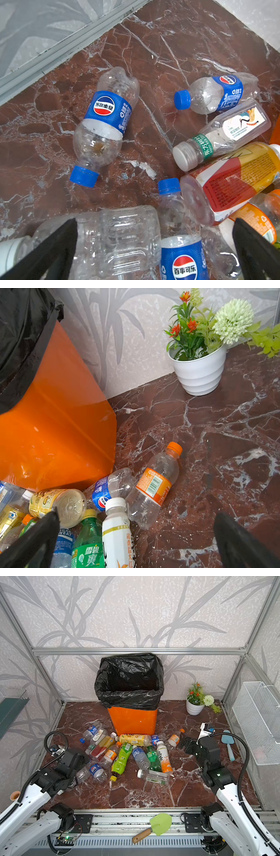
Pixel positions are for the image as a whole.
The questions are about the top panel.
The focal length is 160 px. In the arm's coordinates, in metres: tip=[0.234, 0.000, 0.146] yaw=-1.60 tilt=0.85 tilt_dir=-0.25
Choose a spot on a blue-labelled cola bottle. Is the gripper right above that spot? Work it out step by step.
Blue-labelled cola bottle: pixel (183, 257)
Spot straight below the gripper: (133, 218)
Gap right in the image ≈ 0.054 m
Gap up in the image ≈ -0.037 m
Image right, in the arm's axes = (cos(yaw), sin(yaw)) = (cos(-1.60), sin(-1.60)) = (-0.029, -1.000)
Image up, in the arm's axes = (-sin(yaw), cos(yaw)) = (1.000, -0.029)
Move = gap right × image right + gap up × image up = 0.054 × (-0.029, -1.000) + (-0.037) × (1.000, -0.029) = (-0.039, -0.053) m
Target = tip + move = (0.234, 0.000) + (-0.039, -0.053) = (0.195, -0.053) m
Distance to move = √((-0.039)² + (-0.053)²) = 0.066 m
Lined up (within 0.02 m)? 0.066 ≥ 0.02, so no
